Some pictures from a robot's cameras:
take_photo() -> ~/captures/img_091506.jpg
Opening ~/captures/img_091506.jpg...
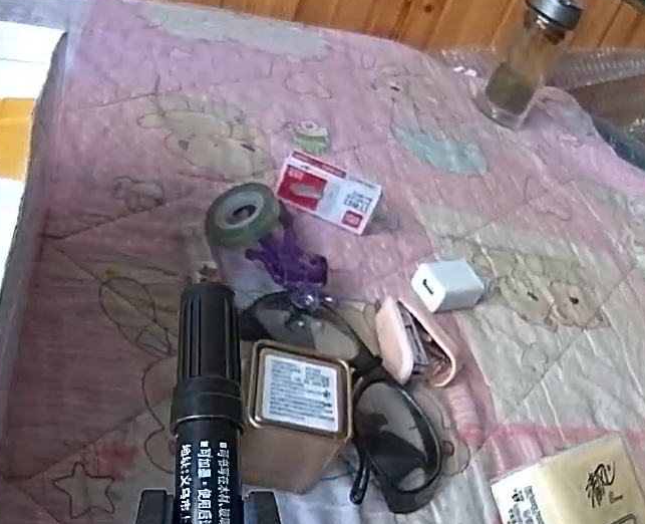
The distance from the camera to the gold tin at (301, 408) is 26 cm.
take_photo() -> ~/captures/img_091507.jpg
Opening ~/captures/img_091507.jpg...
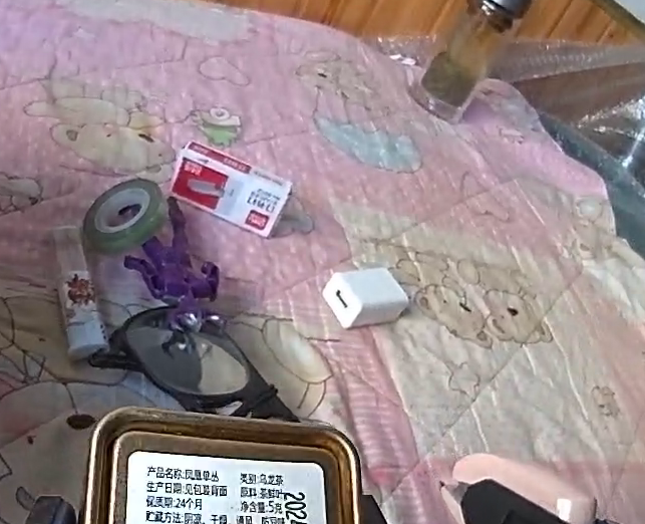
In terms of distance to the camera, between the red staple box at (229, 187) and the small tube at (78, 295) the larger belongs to the red staple box.
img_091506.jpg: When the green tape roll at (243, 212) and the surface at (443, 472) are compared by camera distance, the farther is the green tape roll at (243, 212).
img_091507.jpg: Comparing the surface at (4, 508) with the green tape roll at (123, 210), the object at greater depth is the green tape roll at (123, 210).
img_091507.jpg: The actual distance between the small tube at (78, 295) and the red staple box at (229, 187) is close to 12 cm.
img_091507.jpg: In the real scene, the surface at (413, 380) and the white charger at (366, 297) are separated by 6 cm, point to point.
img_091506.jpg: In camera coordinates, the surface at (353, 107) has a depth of 60 cm.
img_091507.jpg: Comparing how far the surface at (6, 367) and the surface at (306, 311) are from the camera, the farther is the surface at (306, 311).
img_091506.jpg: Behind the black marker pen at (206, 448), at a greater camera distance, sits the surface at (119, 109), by 35 cm.
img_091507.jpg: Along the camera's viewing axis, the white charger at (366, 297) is 36 cm out.
